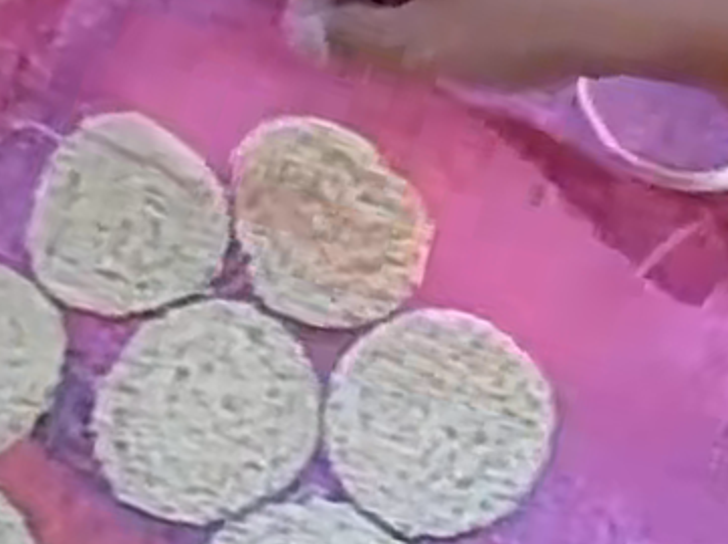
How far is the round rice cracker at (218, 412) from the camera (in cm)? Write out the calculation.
Opposite edges: (91, 412), (320, 412)
Real span: about 8.4 cm
Span in pixels = 320 - 91 = 229 px
Focal length: about 1560 px
Distance = focal length * real span / span in pixels = 1560 * 8.4 / 229 = 57.2 cm
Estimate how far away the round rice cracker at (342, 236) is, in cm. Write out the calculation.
Opposite edges: (330, 122), (330, 331)
Real span: about 7.6 cm
Span in pixels = 331 - 122 = 209 px
Distance = focal length * real span / span in pixels = 1560 * 7.6 / 209 = 56.7 cm
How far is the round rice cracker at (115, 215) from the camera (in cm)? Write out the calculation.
Opposite edges: (127, 113), (127, 318)
Real span: about 7.8 cm
Span in pixels = 318 - 113 = 205 px
Distance = focal length * real span / span in pixels = 1560 * 7.8 / 205 = 59.4 cm
